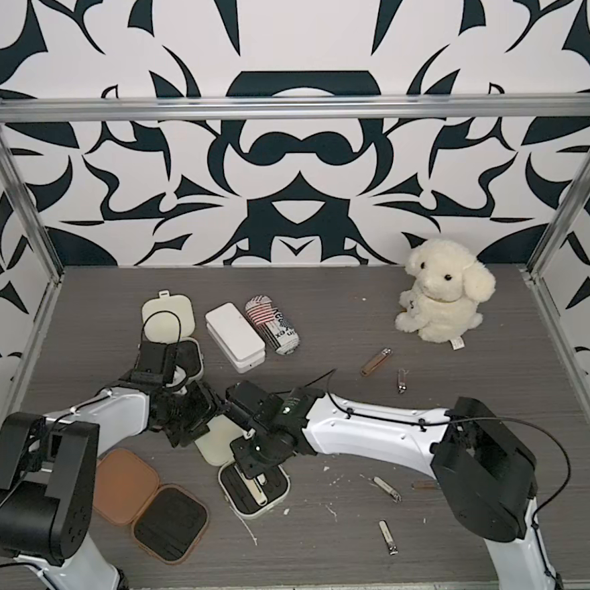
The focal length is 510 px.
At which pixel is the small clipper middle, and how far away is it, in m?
(395, 495), 0.878 m
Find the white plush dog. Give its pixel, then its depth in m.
(448, 285), 0.961 m
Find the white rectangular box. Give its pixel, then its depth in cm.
(225, 322), 106.7 cm
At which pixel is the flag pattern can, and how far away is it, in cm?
(261, 310), 109.8 cm
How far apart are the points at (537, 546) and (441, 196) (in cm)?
76.4
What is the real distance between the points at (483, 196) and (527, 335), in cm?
32.3
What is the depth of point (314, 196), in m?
1.123
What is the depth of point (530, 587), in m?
0.607
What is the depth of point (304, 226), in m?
1.181
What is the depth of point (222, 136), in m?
1.015
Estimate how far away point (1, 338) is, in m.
1.027
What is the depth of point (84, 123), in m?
0.978
